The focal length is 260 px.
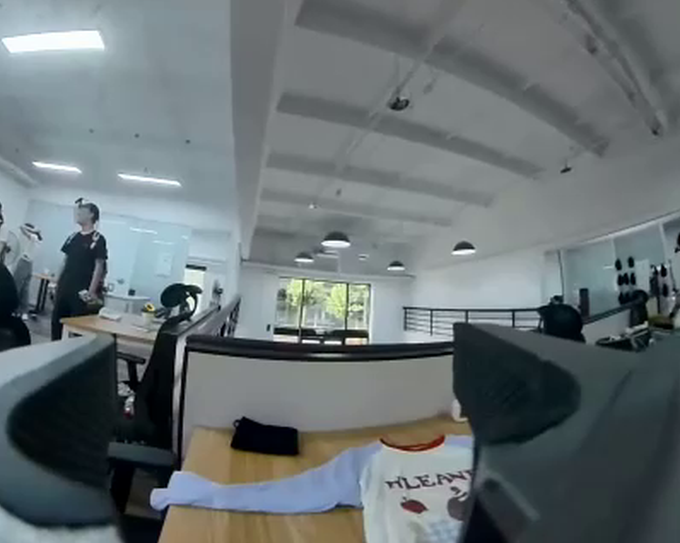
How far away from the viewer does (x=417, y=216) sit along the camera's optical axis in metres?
6.498

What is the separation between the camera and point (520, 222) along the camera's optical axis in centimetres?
543.2

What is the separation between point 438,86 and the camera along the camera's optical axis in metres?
2.701

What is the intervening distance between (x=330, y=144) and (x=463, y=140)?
7.559 ft

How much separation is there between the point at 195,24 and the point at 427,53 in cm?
241.7

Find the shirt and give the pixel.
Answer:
[412, 516]

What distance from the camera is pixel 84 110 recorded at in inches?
93.50

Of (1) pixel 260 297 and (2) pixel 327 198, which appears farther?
(1) pixel 260 297

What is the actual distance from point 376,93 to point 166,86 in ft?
9.447

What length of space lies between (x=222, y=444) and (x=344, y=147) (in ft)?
14.251

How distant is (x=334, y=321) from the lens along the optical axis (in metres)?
8.029

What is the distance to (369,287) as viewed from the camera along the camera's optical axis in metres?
8.273

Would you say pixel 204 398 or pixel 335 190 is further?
pixel 335 190

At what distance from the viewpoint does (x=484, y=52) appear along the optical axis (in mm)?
2047

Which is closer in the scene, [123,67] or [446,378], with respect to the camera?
[446,378]

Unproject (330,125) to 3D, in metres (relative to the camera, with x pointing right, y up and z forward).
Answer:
(-0.081, 2.156, 3.451)

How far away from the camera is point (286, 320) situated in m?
7.652

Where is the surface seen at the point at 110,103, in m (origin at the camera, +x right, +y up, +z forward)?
(-3.467, 2.428, 2.398)
